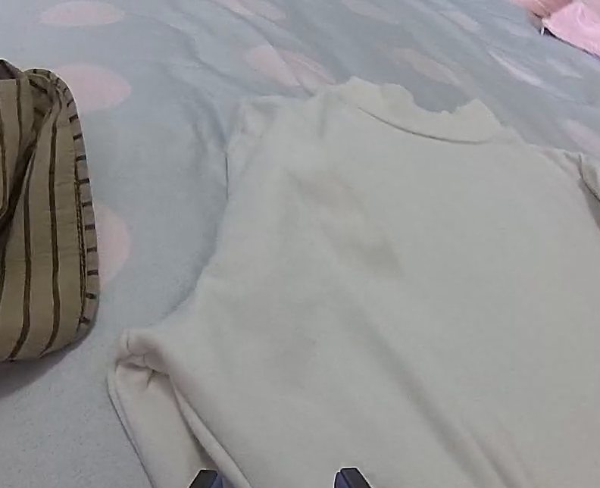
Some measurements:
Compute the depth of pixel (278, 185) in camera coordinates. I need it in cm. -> 30.2
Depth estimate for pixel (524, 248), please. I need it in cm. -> 33.3
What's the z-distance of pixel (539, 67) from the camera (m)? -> 0.707
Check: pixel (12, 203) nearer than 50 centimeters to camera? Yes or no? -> Yes
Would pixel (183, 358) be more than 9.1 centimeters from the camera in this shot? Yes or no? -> Yes
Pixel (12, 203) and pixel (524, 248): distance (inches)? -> 11.2
